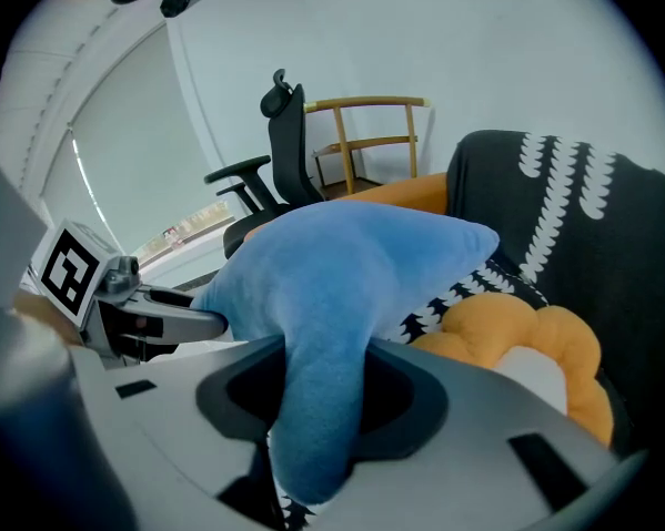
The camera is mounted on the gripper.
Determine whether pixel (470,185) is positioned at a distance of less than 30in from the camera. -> Yep.
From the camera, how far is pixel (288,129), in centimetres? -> I'd say 64.6cm.
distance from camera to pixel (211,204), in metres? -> I'd estimate 1.168m.
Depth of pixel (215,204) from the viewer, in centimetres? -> Close to 120.6cm.
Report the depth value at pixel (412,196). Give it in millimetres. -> It's about 367mm away.
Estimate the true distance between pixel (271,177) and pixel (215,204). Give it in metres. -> Estimated: 0.632m.
